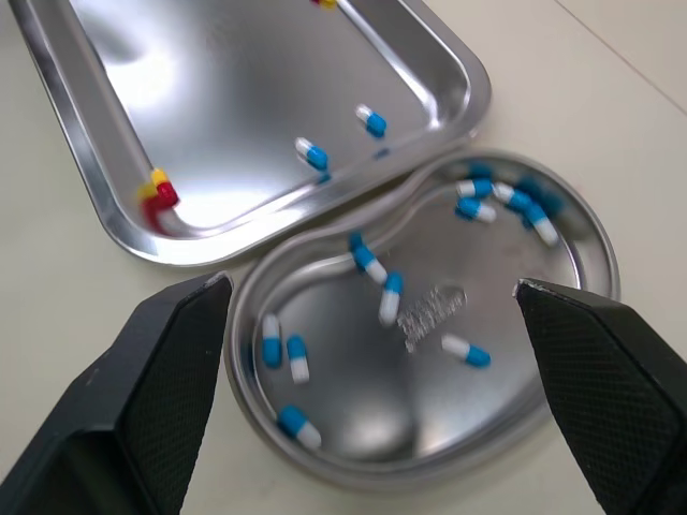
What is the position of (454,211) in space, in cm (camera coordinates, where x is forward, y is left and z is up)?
(21.0, -5.5, 2.4)

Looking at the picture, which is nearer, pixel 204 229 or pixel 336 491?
pixel 336 491

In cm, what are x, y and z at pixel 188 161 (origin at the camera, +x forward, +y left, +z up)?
(22.2, 8.4, 5.3)

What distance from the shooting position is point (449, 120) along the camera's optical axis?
0.751ft

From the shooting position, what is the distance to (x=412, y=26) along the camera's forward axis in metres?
0.250

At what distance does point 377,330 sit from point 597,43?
0.250m

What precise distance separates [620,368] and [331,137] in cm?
19.4

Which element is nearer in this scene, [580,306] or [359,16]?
[580,306]

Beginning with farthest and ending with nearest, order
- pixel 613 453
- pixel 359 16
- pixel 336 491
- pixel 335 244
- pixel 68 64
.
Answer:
1. pixel 359 16
2. pixel 68 64
3. pixel 335 244
4. pixel 336 491
5. pixel 613 453

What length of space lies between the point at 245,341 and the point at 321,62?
0.178 meters

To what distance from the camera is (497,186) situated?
0.696ft

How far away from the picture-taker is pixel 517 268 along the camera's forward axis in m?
0.203

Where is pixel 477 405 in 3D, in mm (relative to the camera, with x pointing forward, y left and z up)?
(175, -55, -60)

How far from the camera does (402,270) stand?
0.198 metres

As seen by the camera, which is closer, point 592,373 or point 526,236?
point 592,373

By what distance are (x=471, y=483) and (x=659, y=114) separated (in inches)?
9.61

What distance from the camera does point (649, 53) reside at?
274 millimetres

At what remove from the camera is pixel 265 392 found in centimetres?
16.9

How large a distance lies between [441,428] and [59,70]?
0.844 ft

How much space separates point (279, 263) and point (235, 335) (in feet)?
0.118

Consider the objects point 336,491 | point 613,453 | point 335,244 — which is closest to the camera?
point 613,453

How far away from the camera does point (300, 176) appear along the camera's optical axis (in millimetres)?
222

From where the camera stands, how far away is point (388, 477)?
5.94 inches
